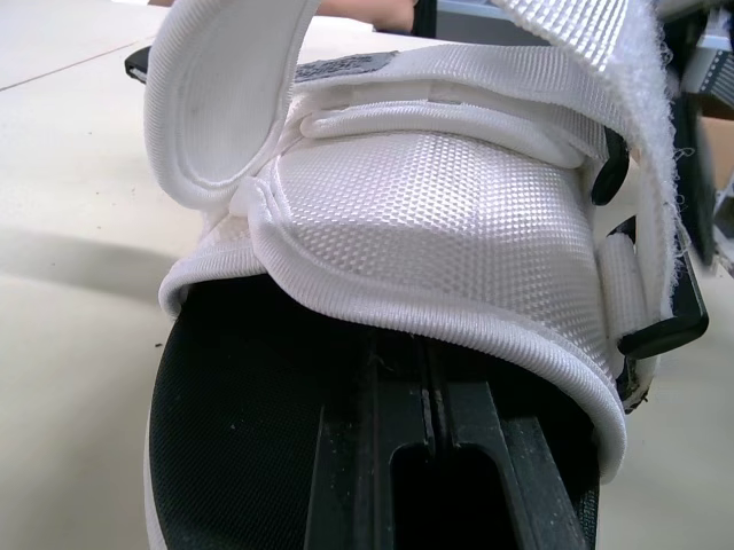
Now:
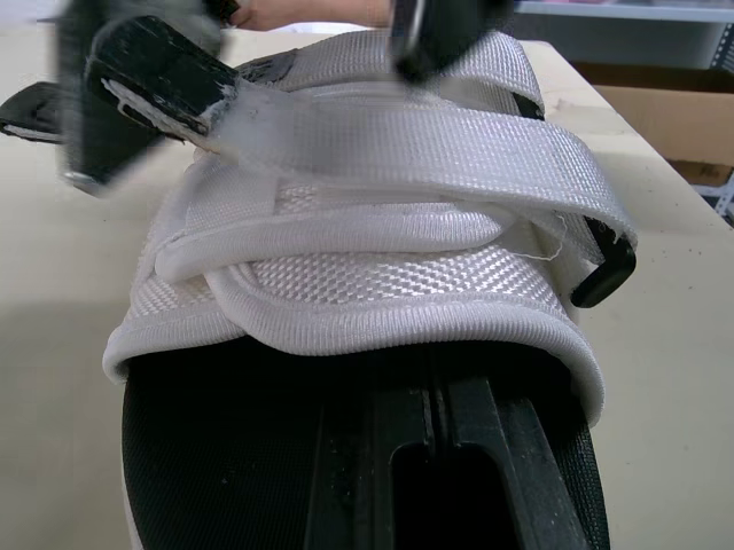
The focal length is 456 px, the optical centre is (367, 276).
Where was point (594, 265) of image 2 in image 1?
on the gripper
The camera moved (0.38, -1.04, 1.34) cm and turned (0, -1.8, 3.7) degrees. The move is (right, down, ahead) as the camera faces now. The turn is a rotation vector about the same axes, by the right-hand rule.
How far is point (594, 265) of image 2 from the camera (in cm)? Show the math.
In image 1: it moves with the camera, so can't triangulate
Estimated depth ~ 8.4 cm
